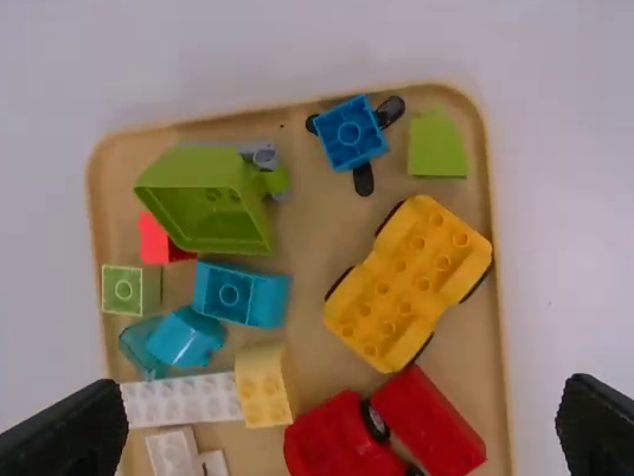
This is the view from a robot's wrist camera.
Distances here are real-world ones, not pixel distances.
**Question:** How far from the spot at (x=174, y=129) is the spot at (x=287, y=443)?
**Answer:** Roughly 21.7 cm.

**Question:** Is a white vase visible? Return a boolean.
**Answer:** False

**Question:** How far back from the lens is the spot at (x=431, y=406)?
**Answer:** Roughly 25.6 cm.

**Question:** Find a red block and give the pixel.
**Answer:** (x=430, y=426)

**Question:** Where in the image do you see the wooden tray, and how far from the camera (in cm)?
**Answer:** (x=499, y=361), 26.3 cm

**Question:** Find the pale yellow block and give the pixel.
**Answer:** (x=267, y=386)

